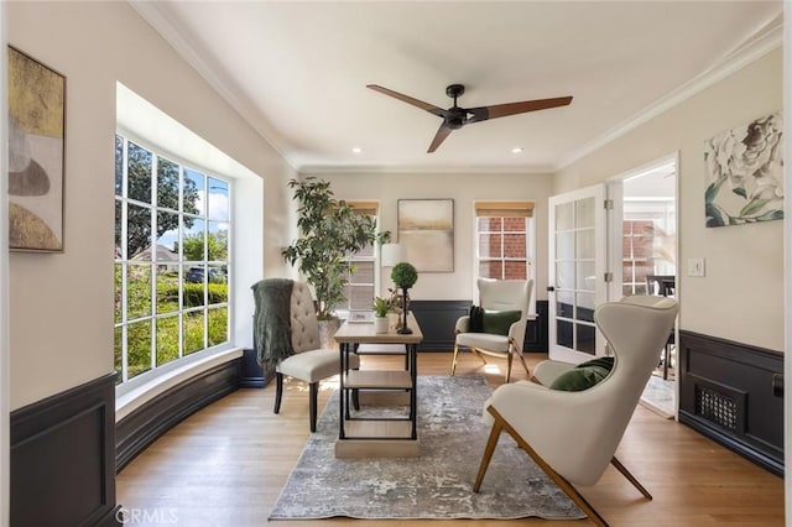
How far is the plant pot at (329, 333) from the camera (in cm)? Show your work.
Edges: (332, 318), (332, 349)
True size: about 34.5 cm
Size in the image = 349 - 318 = 31 px
Focal length: about 360 px
Distance from the camera = focal length * true size / size in the image = 360 * 34.5 / 31 = 400.6 cm
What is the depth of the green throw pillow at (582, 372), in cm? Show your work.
Edges: (549, 388), (614, 360)
True size: about 32.6 cm
Size in the image = sqrt((614 - 549)^2 + (388 - 360)^2) = 71 px
Distance from the camera = focal length * true size / size in the image = 360 * 32.6 / 71 = 165.3 cm
